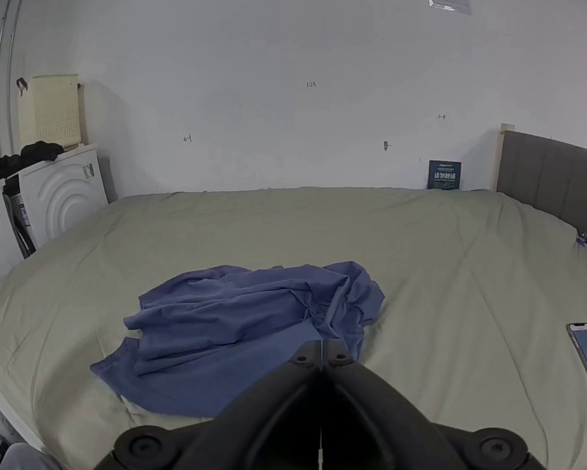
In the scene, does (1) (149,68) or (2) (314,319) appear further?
(1) (149,68)

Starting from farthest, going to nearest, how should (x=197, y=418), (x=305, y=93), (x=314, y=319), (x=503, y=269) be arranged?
(x=305, y=93) > (x=503, y=269) > (x=314, y=319) > (x=197, y=418)

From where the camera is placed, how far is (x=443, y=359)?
0.977ft

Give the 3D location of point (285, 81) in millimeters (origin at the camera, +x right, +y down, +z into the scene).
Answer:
(-51, -701, 1047)

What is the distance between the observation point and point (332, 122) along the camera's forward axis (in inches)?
43.12

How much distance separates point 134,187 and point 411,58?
5.509ft

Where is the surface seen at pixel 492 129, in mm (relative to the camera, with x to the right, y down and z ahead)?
(976, -535, 942)

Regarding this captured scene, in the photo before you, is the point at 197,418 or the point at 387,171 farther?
the point at 387,171

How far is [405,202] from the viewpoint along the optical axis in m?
0.866

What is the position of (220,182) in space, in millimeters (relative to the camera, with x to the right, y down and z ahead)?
(-384, -273, 1303)

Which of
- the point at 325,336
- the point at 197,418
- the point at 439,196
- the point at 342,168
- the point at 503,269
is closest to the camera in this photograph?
the point at 197,418

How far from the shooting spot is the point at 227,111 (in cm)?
114.6

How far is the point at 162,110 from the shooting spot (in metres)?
1.182

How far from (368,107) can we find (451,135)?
16.93 inches

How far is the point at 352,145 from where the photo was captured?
1.128 metres

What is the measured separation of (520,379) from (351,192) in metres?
0.883

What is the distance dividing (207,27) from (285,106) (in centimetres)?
60.9

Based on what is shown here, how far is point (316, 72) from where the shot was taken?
1009 millimetres

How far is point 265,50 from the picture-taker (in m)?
0.994

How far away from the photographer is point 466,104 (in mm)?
930

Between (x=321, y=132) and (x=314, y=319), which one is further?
(x=321, y=132)

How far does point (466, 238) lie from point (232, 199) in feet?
2.867

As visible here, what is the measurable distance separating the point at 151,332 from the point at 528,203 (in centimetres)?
125.1
